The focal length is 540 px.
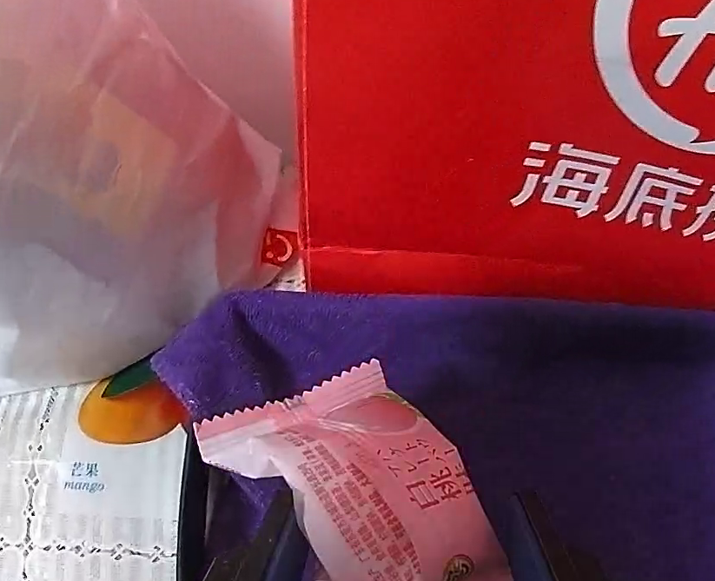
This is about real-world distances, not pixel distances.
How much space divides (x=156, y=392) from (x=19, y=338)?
66mm

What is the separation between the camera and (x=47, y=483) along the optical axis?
171 millimetres

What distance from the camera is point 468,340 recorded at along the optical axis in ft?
0.64

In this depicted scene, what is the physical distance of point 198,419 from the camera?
6.20 inches

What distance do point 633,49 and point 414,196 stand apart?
79 mm

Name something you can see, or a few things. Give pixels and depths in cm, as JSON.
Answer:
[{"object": "pink wrapped snack packet", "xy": [379, 505], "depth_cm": 9.3}, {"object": "red paper bag", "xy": [588, 53], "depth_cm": 11.9}]

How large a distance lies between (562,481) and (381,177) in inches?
5.05

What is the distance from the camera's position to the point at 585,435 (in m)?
0.19

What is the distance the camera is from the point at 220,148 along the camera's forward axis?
192 millimetres

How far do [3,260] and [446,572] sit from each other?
13.2 cm

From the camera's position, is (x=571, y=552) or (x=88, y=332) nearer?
(x=571, y=552)

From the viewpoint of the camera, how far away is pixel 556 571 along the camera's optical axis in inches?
2.94

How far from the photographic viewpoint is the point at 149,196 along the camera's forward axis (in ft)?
0.52

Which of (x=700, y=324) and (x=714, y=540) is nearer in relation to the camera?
(x=714, y=540)

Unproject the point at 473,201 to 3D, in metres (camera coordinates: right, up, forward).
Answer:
(0.036, 0.029, 0.164)

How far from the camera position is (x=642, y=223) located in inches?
6.47

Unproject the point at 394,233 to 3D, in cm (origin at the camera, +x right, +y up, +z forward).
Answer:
(1.2, 1.9, 17.6)

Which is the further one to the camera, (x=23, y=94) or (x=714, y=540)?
(x=714, y=540)
